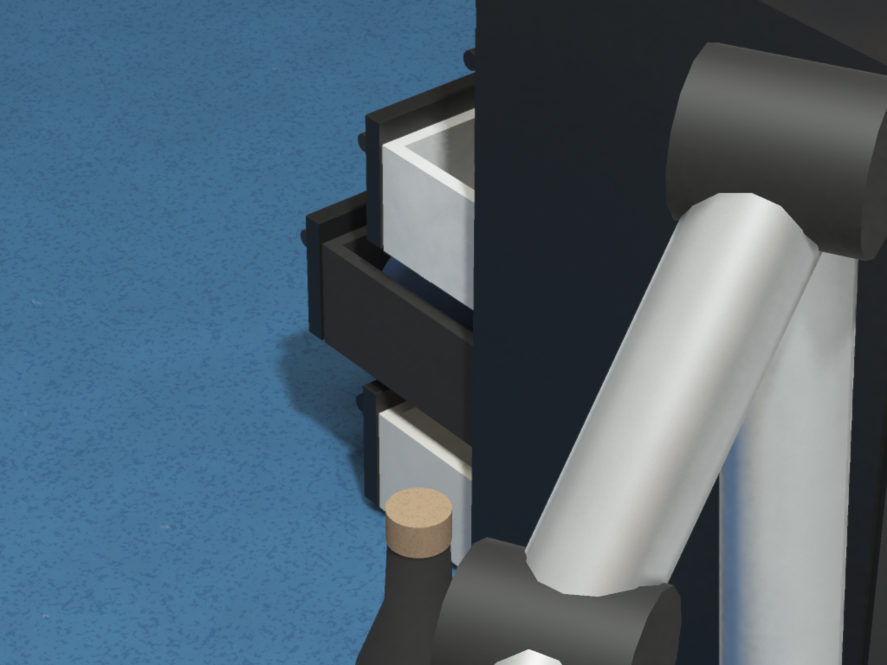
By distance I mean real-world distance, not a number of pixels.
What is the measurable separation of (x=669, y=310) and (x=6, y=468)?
2.937 feet

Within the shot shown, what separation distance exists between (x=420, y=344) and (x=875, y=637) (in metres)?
0.34

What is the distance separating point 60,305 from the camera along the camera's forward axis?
74.39 inches

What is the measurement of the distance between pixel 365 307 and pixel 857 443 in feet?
1.29

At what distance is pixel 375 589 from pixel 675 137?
2.529ft

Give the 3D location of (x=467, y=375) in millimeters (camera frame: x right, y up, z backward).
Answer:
(13, -23, -1577)

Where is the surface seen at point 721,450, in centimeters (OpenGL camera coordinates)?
(8.7, -3.7, -92.0)

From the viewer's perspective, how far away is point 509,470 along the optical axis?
1556 millimetres

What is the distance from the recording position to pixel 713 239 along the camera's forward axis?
2.991 feet

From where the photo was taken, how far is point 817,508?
101.0 cm

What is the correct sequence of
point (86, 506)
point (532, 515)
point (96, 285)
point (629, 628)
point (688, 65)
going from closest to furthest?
point (629, 628) → point (688, 65) → point (532, 515) → point (86, 506) → point (96, 285)

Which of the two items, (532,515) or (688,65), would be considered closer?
(688,65)

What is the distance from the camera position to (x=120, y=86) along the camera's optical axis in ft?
6.99

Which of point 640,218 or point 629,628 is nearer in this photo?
point 629,628

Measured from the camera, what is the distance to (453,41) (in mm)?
2189

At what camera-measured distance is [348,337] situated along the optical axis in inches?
65.41

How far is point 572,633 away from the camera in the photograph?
0.90 metres

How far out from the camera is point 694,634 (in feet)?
4.84

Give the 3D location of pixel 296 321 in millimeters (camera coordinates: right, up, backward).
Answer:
(-93, 7, -1874)

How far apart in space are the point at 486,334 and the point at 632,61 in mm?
226

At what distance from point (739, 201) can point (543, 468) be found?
631 mm

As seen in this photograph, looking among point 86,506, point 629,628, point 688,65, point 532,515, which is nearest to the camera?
point 629,628
